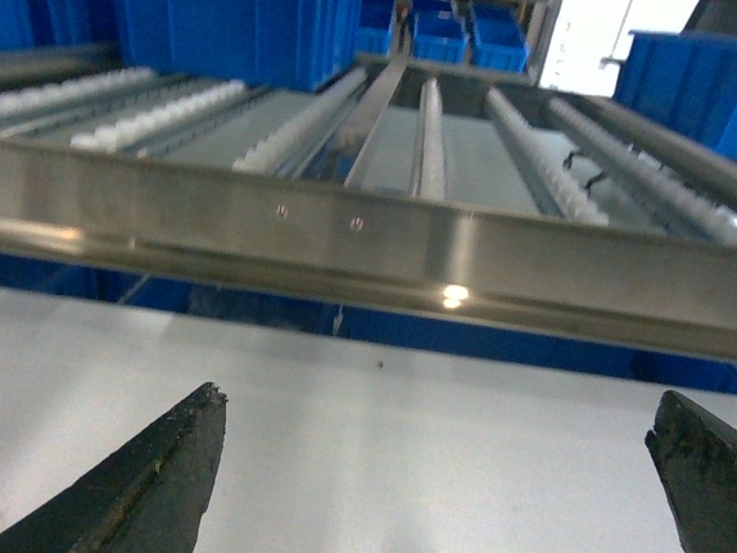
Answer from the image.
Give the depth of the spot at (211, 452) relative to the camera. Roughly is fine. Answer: approximately 9 cm
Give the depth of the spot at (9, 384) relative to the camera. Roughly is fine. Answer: approximately 41 cm
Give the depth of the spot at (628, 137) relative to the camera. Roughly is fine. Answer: approximately 87 cm
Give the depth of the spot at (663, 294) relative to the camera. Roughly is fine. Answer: approximately 37 cm
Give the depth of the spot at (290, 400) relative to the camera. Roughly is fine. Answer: approximately 42 cm
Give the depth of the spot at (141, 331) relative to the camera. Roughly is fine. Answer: approximately 47 cm
